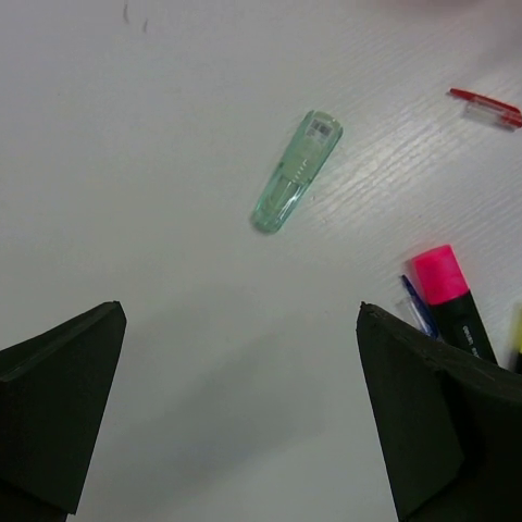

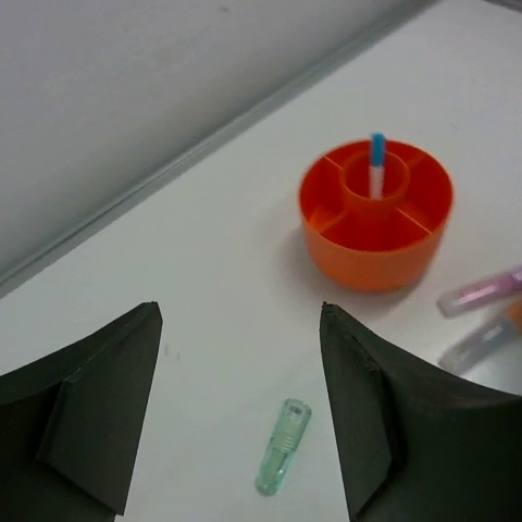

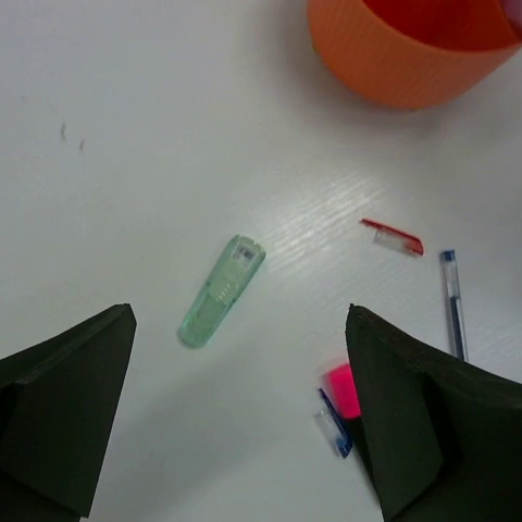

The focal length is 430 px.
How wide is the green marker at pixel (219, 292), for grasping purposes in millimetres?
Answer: 24 mm
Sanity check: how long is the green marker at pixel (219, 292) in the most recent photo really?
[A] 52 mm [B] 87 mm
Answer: [B] 87 mm
